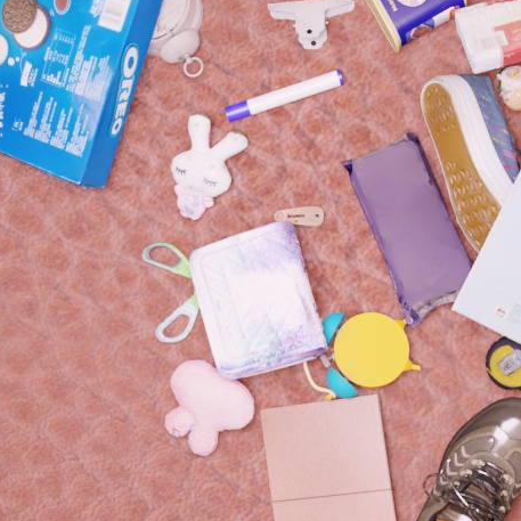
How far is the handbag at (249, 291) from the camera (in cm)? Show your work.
Opposite edges: (237, 234), (274, 371)
Physical span ≈ 16.1 cm
Apparent span = √((274 − 237)² + (371 − 234)²) = 142 px
Focal length ≈ 1050 px
Distance from the camera = focal length × physical span / apparent span = 1050 × 16.1 / 142 = 119.0 cm
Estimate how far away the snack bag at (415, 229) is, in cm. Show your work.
Opposite edges: (377, 150), (444, 305)
Physical span ≈ 19.0 cm
Apparent span = √((444 − 377)² + (305 − 150)²) = 169 px
Distance from the camera = focal length × physical span / apparent span = 1050 × 19.0 / 169 = 118.0 cm
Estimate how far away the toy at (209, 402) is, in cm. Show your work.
Opposite edges: (174, 370), (246, 426)
Physical span ≈ 10.7 cm
Apparent span = √((246 − 174)² + (426 − 370)²) = 91 px
Distance from the camera = focal length × physical span / apparent span = 1050 × 10.7 / 91 = 123.5 cm
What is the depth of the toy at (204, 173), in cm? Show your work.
Opposite edges: (231, 131), (192, 220)
Physical span ≈ 11.4 cm
Apparent span = √((231 − 192)² + (220 − 131)²) = 97 px
Distance from the camera = focal length × physical span / apparent span = 1050 × 11.4 / 97 = 123.4 cm
